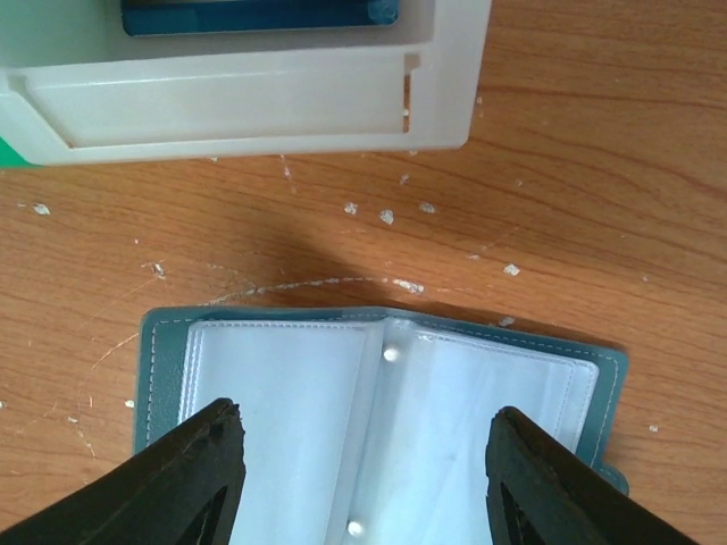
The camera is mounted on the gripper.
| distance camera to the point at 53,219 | 16.1 cm |
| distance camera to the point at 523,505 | 7.4 cm |
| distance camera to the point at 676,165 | 13.7 cm |
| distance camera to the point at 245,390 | 12.9 cm |
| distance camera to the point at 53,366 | 17.2 cm |
